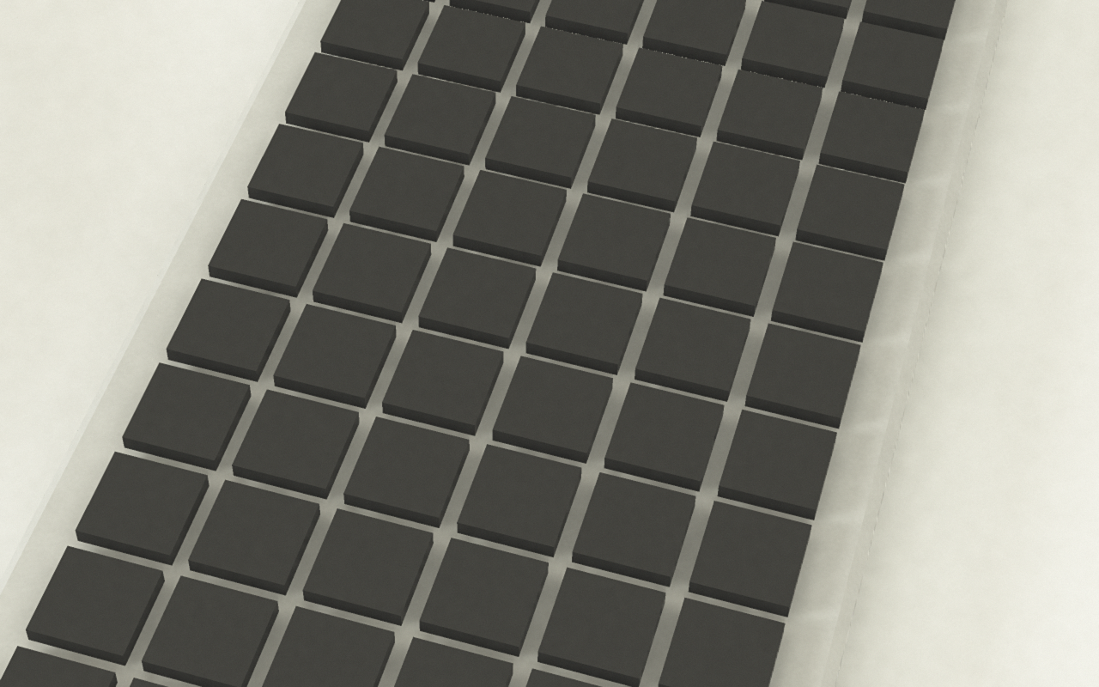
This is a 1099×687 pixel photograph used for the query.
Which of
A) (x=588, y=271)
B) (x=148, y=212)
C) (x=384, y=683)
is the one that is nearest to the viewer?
(x=384, y=683)

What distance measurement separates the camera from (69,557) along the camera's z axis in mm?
376

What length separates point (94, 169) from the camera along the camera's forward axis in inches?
17.68

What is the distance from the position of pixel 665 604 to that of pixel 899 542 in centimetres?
4.8

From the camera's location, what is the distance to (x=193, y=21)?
0.474 meters

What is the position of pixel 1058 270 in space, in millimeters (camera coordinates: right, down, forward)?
(93, -13, 438)

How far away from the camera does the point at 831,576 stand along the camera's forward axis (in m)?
0.379

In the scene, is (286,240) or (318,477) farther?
(286,240)

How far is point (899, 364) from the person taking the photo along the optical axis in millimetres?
406

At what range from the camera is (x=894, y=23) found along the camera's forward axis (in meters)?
0.454

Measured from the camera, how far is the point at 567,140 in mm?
432

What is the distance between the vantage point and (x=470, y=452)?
39.3cm

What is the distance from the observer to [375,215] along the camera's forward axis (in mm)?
421

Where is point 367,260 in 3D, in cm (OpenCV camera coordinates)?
(-3.1, -1.4, 41.4)

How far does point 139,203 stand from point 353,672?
12.0cm

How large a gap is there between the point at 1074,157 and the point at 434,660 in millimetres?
169

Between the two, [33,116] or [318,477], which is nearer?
[318,477]

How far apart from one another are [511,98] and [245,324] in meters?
0.069

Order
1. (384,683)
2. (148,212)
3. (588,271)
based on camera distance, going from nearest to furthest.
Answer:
(384,683), (588,271), (148,212)

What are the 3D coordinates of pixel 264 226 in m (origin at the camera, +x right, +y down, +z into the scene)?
(-0.050, -0.020, 0.419)

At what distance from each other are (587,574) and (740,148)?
9.5 centimetres
